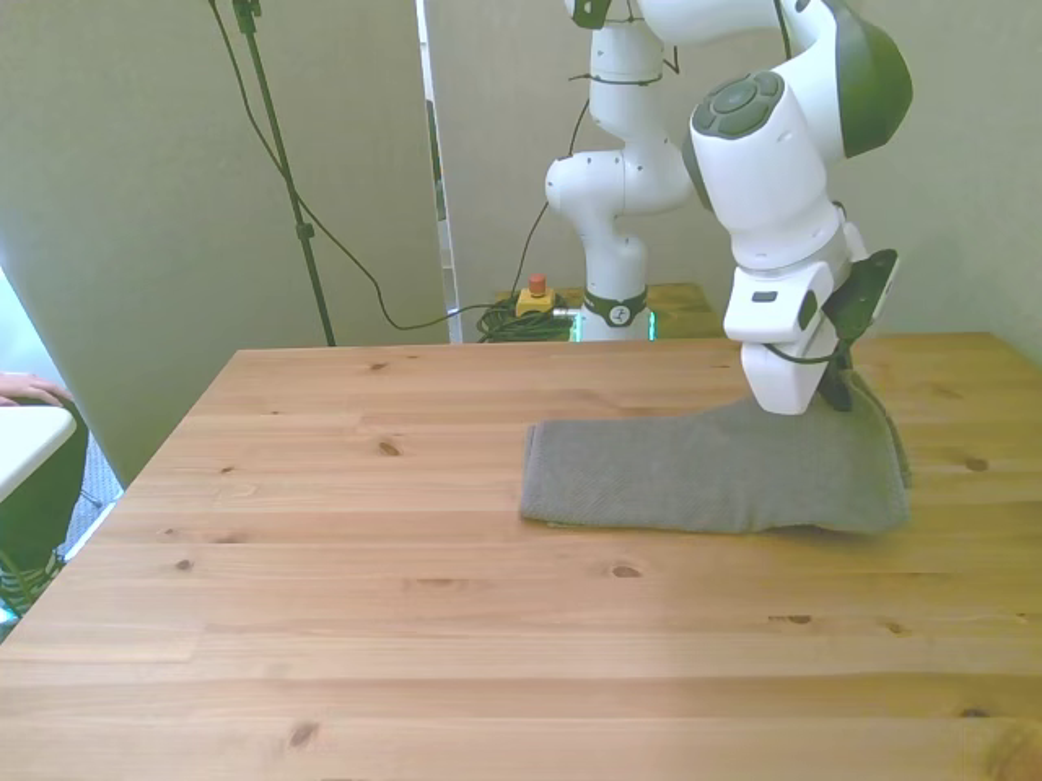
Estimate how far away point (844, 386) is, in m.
0.637
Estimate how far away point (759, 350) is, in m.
0.542
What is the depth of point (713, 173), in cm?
48.9
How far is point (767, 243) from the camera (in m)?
0.512
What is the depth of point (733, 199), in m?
0.493
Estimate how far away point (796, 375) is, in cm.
54.8
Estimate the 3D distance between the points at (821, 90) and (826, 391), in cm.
28.3
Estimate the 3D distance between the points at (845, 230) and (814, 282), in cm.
11.3
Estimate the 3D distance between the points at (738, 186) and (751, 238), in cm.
5.1
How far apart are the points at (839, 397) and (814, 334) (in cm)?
11.6
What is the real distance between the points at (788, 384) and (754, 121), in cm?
21.1
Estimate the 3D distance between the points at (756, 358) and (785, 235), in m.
0.104
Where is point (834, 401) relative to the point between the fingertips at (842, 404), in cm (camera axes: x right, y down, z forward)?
-1.4, -0.4, -1.0
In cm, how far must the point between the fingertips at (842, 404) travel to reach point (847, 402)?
2.0
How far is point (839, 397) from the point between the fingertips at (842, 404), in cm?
2.5
